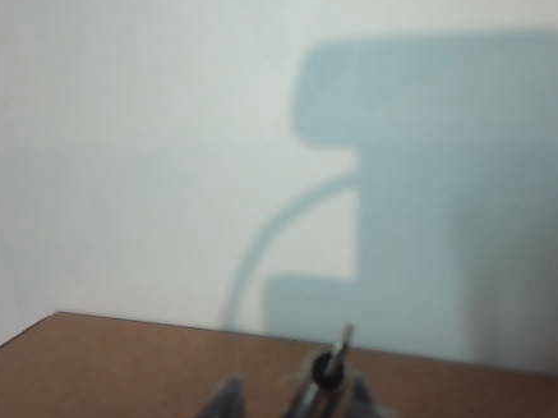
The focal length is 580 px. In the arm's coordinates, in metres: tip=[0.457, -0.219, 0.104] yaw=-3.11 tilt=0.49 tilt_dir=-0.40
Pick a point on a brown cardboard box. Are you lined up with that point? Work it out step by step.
Brown cardboard box: at (87, 387)
Going straight down, the gripper lands at: (426, 239)
Gap right in the image: about -0.079 m
Gap up in the image: about -0.045 m
Image right, in the arm's axes = (cos(yaw), sin(yaw)) = (cos(-3.11), sin(-3.11)) = (-1.000, -0.032)
Image up, in the arm's axes = (-sin(yaw), cos(yaw)) = (0.032, -1.000)
Move = gap right * image right + gap up * image up = -0.079 * (-1.000, -0.032) + (-0.045) * (0.032, -1.000) = (0.078, 0.048) m
Target = tip + move = (0.457, -0.219) + (0.078, 0.048) = (0.535, -0.171) m
Distance to move = sqrt(0.078^2 + 0.048^2) = 0.092 m
Lined up (within 0.02 m)? 0.092 >= 0.02, so no
